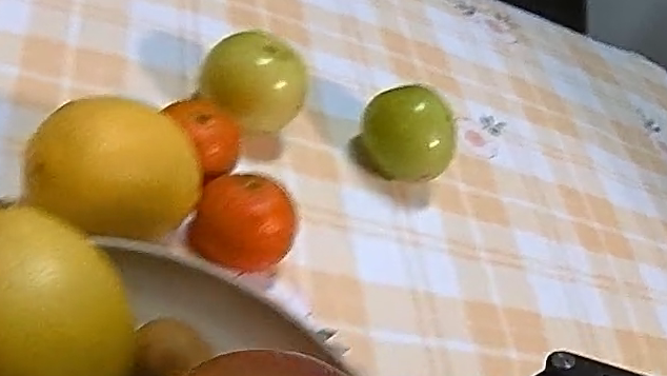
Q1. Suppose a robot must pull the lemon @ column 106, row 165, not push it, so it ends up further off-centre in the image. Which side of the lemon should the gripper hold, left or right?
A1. left

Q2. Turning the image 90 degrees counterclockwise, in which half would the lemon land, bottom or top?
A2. bottom

